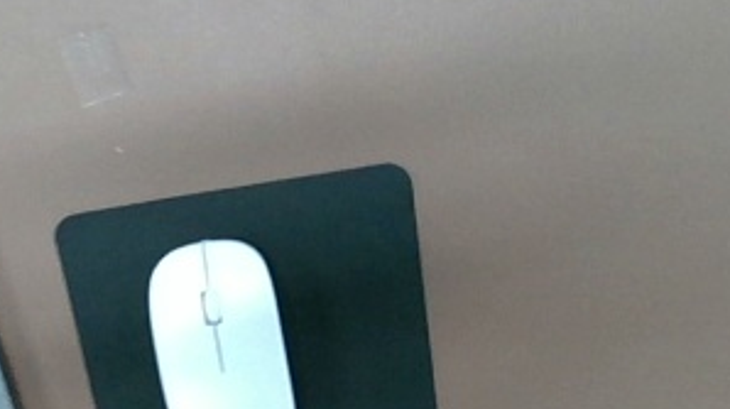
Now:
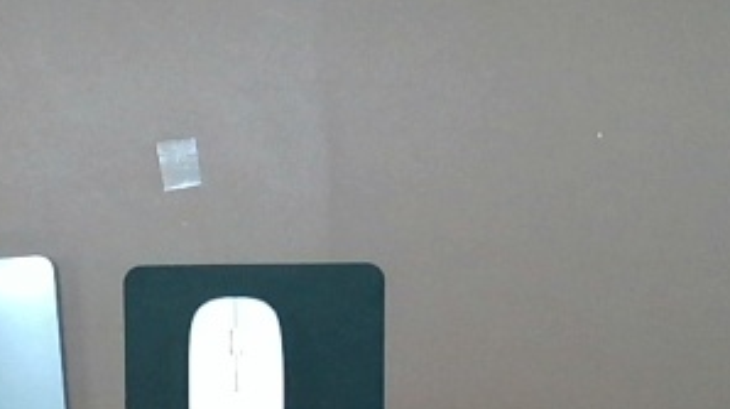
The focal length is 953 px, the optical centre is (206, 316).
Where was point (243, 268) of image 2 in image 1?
[211, 196]
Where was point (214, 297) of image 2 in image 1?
[176, 246]
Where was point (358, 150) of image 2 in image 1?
[350, 0]
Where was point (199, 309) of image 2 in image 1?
[158, 267]
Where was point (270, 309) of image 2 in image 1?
[254, 252]
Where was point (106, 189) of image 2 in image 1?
[5, 119]
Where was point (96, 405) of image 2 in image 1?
[54, 397]
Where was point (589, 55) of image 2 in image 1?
out of view
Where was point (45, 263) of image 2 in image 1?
out of view
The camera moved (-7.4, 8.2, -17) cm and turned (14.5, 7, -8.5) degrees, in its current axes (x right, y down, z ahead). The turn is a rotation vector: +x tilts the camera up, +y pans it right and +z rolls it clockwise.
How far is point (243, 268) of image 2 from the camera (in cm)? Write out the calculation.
Match in image 1: (211, 196)
Lens distortion: small
With the camera's turn undone = (211, 196) rotated by (-14.5, -7, 8.5) degrees = (94, 431)
Parallax in y = 431 - 268 = 163 px
Pixels from centre = 431 - 316 = 115 px
Depth = (focal length × move down - pixels from centre × move ahead) / parallax = (953 × 8.2 - 115 × (-17)) / 163 = (7814.6 - (-1955)) / 163 = 9769.6 / 163 = 59.9 cm
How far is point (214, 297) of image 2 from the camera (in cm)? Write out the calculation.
Match in image 1: (176, 246)
Lens distortion: small
With the camera's turn undone = (176, 246) rotated by (-14.5, -7, 8.5) degrees = (50, 476)
Parallax in y = 476 - 297 = 179 px
Pixels from centre = 476 - 316 = 160 px
Depth = (focal length × move down - pixels from centre × move ahead) / parallax = (953 × 8.2 - 160 × (-17)) / 179 = (7814.6 - (-2720)) / 179 = 10534.6 / 179 = 58.9 cm
